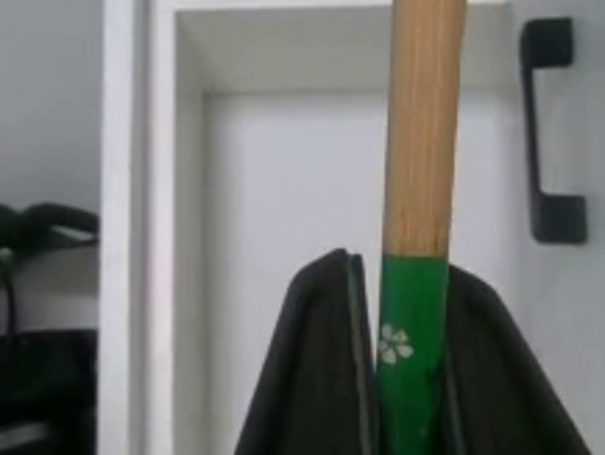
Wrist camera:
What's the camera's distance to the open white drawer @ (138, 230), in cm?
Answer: 55.3 centimetres.
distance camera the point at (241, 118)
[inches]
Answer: Somewhere near 26.7 inches.
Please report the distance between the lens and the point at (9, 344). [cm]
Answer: It's about 85.3 centimetres away.
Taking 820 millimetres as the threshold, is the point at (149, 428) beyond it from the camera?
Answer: No
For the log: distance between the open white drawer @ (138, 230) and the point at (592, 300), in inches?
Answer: Looks like 12.2 inches.
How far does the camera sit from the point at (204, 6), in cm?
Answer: The point at (204, 6) sits about 57.9 centimetres away.
